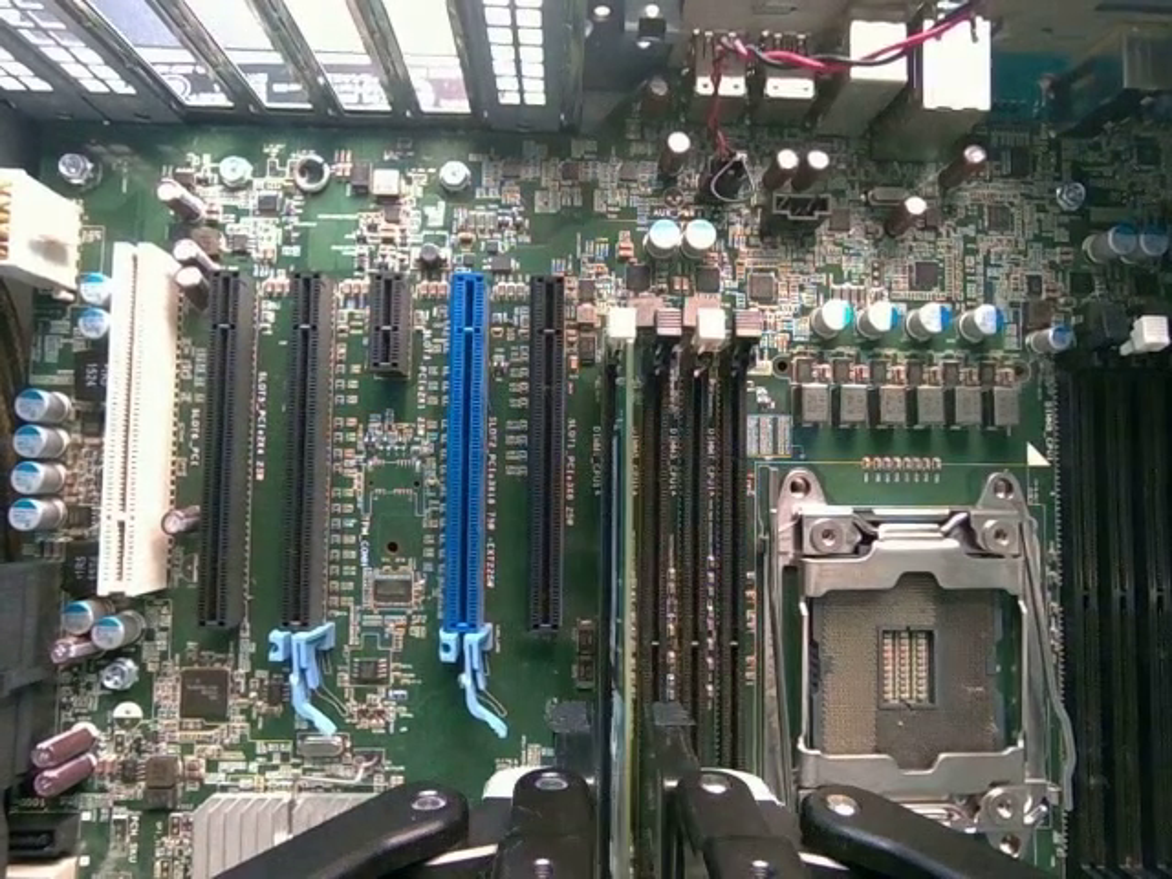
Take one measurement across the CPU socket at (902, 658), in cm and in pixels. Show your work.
Actual size ≈ 7.2 cm
Endpoints: (782, 662), (1043, 655)
Size in the image = √((1043 - 782)² + (662 - 655)²) = 261 px
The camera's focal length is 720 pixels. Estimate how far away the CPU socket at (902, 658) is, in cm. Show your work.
Distance from the camera = focal length × actual size / size in the image = 720 × 7.2 / 261 = 19.9 cm
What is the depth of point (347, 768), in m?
0.185
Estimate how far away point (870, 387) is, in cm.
19.3
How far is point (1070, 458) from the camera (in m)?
0.195
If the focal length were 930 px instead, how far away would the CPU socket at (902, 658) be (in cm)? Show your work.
Distance from the camera = focal length × actual size / size in the image = 930 × 7.2 / 261 = 25.7 cm
